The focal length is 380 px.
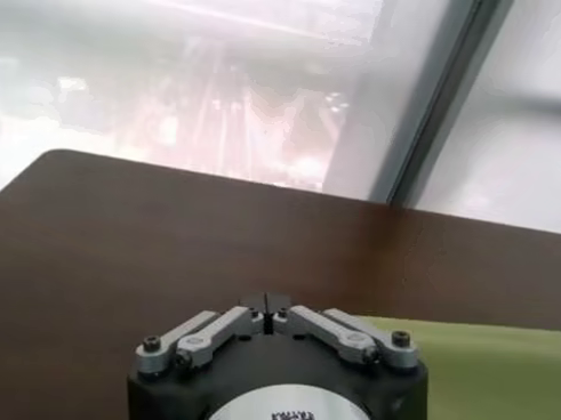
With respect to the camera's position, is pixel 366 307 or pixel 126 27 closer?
pixel 366 307

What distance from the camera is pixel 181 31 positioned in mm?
548

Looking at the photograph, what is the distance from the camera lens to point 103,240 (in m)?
0.339

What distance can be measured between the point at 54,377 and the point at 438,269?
371 millimetres

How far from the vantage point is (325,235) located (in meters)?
0.426

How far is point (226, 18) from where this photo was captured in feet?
1.789

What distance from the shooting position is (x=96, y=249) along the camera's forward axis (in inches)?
12.87

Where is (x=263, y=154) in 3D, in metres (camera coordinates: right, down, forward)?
(-0.031, -0.096, 0.659)

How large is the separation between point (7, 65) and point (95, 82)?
0.133 meters

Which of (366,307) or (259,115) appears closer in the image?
(366,307)

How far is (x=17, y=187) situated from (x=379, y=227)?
0.410 meters

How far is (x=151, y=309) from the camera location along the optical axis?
28.6 cm

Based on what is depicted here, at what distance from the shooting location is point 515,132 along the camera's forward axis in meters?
0.681

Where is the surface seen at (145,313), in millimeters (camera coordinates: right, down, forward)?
(-105, 80, 283)

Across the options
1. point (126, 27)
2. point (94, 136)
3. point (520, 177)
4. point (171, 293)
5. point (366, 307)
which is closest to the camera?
point (171, 293)

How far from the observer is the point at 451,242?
475mm

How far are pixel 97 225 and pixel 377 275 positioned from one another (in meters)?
0.283

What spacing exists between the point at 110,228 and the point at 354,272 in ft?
0.806

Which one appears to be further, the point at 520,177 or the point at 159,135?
the point at 520,177

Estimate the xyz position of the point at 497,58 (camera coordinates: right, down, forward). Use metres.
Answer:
(0.340, -0.238, 0.616)

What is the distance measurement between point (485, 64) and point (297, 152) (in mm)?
325

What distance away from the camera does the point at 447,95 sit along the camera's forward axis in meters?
0.622

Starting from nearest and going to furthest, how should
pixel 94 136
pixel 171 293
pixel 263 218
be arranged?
pixel 171 293, pixel 263 218, pixel 94 136
